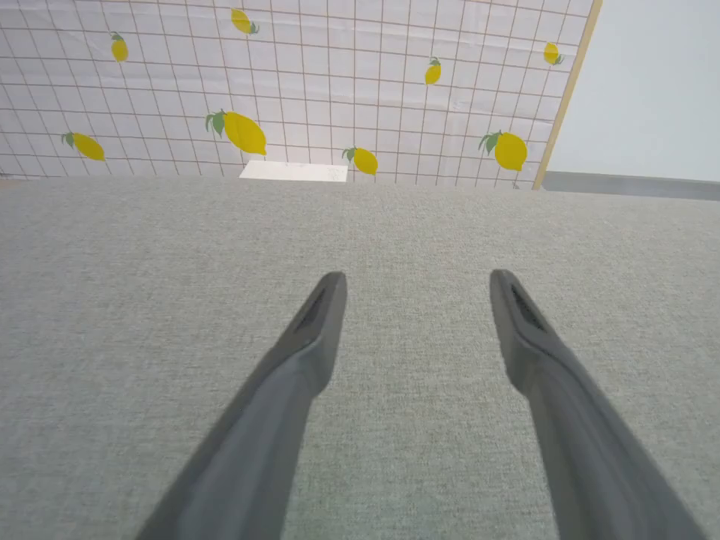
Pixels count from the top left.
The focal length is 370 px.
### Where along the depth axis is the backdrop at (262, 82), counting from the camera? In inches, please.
28.2 inches

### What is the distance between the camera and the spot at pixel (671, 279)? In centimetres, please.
22.3 centimetres

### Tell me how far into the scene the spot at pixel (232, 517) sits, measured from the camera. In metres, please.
0.055 metres

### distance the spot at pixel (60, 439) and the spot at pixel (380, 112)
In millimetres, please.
727 millimetres

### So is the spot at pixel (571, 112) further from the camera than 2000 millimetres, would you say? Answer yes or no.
No

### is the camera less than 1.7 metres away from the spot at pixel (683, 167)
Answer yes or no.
Yes

